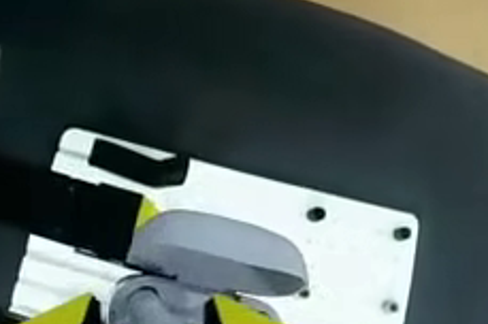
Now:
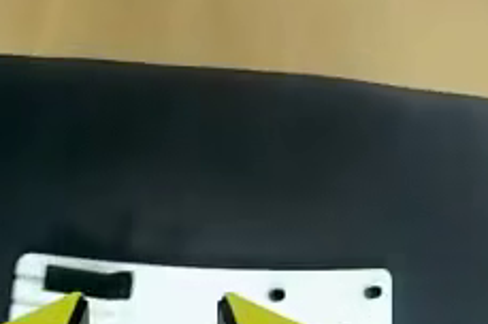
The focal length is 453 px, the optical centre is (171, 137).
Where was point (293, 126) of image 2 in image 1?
[348, 63]
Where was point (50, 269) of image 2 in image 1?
[98, 144]
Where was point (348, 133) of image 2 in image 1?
[397, 82]
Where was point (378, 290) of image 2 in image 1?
[407, 233]
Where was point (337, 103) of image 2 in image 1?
[390, 53]
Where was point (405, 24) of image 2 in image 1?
[434, 21]
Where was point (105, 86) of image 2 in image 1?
out of view
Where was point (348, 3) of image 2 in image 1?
out of view
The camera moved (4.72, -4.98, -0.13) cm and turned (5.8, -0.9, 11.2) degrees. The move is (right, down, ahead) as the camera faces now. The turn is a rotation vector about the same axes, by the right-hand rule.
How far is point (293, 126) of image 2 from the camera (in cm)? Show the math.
In image 1: (348, 63)
Lens distortion: too large to triangulate
Estimated depth ≈ 38.9 cm
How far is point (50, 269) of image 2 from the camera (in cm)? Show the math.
In image 1: (98, 144)
Lens distortion: too large to triangulate
Estimated depth ≈ 30.8 cm
